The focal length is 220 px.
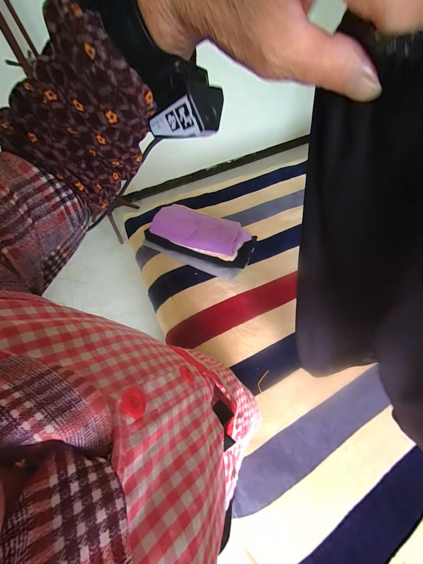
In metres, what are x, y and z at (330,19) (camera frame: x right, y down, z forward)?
(0.063, -0.139, 0.117)

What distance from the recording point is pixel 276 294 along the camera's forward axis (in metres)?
0.938

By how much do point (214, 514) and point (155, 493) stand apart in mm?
66

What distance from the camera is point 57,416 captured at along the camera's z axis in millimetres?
127

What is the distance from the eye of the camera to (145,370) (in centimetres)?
22.1

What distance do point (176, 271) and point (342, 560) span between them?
3.289ft

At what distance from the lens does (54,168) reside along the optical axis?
0.714ft

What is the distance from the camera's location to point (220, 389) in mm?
387

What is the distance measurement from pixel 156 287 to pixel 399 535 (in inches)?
42.26

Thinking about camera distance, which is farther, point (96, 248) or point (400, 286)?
point (96, 248)

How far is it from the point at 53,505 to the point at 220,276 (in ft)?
2.881

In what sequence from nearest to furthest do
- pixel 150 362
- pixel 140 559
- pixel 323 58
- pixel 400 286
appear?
pixel 323 58
pixel 140 559
pixel 400 286
pixel 150 362

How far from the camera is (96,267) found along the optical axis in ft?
4.967

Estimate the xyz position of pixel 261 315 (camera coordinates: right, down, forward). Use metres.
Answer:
(0.204, 0.136, 0.894)

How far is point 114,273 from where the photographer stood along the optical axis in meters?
1.536

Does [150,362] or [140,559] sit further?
[150,362]

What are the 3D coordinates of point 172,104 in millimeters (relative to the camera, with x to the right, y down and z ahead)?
(-29, -131, 164)

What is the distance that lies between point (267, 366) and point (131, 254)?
1.252 meters

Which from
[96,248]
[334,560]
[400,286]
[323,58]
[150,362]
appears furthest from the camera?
[96,248]

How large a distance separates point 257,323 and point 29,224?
0.790 metres

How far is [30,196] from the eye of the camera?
20.4 cm

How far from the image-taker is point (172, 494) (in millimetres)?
167

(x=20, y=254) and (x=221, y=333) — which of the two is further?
(x=221, y=333)
